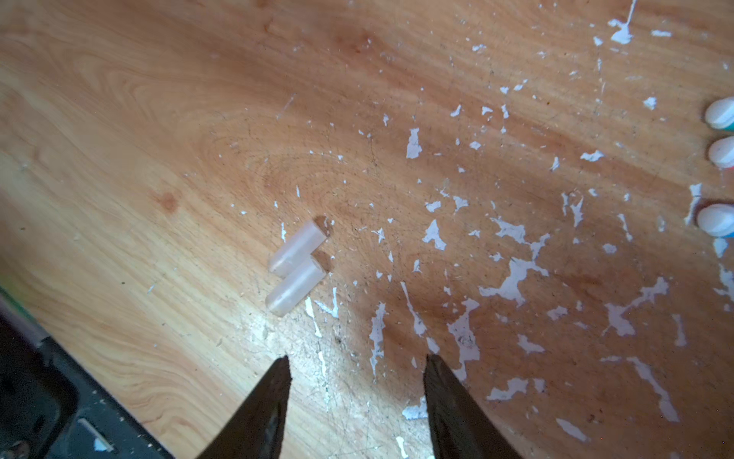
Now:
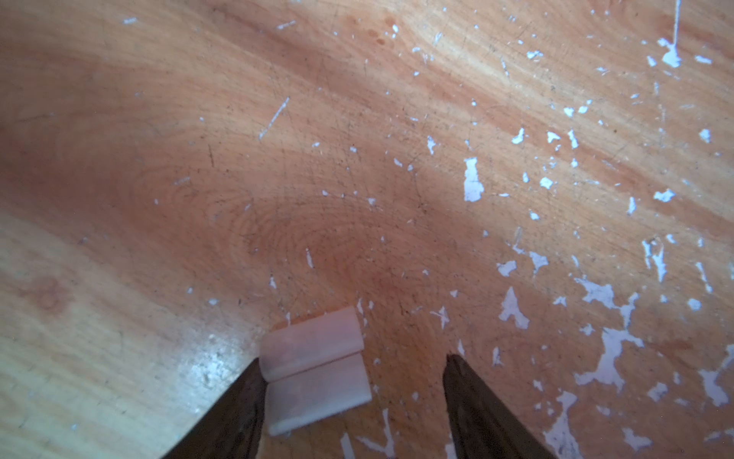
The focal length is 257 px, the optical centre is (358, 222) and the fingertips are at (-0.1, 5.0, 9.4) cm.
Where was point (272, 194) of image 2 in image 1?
[280, 152]
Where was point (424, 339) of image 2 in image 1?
[365, 247]
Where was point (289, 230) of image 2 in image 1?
[288, 174]
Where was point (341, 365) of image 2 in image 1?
[310, 258]
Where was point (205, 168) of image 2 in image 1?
[245, 137]
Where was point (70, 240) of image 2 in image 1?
[179, 175]
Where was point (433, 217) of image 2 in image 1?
[381, 168]
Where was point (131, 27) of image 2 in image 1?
[214, 59]
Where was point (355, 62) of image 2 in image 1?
[339, 67]
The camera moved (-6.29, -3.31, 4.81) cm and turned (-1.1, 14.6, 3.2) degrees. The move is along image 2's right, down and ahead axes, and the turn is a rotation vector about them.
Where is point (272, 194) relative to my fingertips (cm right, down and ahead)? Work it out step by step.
In image 1: (280, 152)
Lens distortion: small
Corrected for the turn = (280, 152) rotated by (1.1, -14.6, -3.2) degrees = (195, 145)
Parallax in x = 195 - 272 = -77 px
Pixels from centre = 195 - 358 = -163 px
Depth = (focal length * move right - pixels from centre * move ahead) / parallax = (257 * (-6.29) - (-163) * 4.81) / (-77) = (-1616.53 - (-784.03)) / (-77) = -832.5 / (-77) = 10.8 cm
Right of the camera = (x - centre x) * depth / focal length = (272 - 358) * 10.8 / 257 = -3.6 cm
Down from the camera = (y - centre y) * depth / focal length = (194 - 222) * 10.8 / 257 = -1.2 cm
From the fingertips = (right, down, depth) - fingertips = (-3.6, -1.2, 10.8) - (-0.1, 5.0, 9.4) = (-3.5, -6.2, 1.4) cm
Between the fingers? no
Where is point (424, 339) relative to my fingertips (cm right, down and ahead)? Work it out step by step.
In image 1: (365, 247)
Lens distortion: small
Corrected for the turn = (365, 247) rotated by (1.1, -14.6, -3.2) degrees = (300, 244)
Parallax in x = 300 - 424 = -124 px
Pixels from centre = 300 - 358 = -58 px
Depth = (focal length * move right - pixels from centre * move ahead) / parallax = (257 * (-6.29) - (-58) * 4.81) / (-124) = (-1616.53 - (-278.98)) / (-124) = -1337.55 / (-124) = 10.8 cm
Right of the camera: about 2.8 cm
Down from the camera: about 4.6 cm
From the fingertips = (right, down, depth) - fingertips = (2.8, 4.6, 10.8) - (-0.1, 5.0, 9.4) = (2.9, -0.4, 1.4) cm
Between the fingers? maybe
